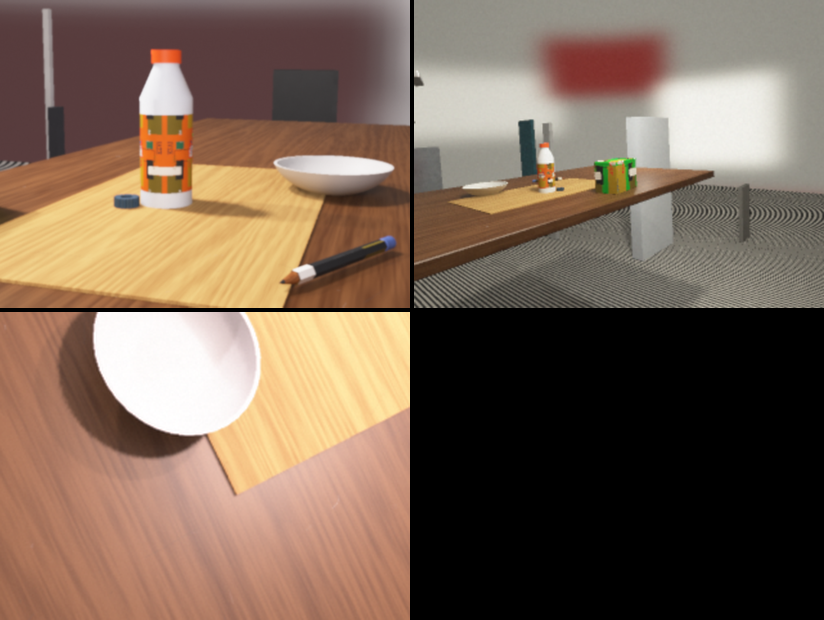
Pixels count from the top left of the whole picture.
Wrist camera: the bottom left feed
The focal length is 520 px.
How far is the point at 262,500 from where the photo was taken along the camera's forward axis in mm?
445

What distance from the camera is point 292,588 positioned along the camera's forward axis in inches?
17.22

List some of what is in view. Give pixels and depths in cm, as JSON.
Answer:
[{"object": "bowl", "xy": [177, 350], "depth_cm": 43.9}]

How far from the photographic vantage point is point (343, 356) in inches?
20.17

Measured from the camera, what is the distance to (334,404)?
0.496 meters
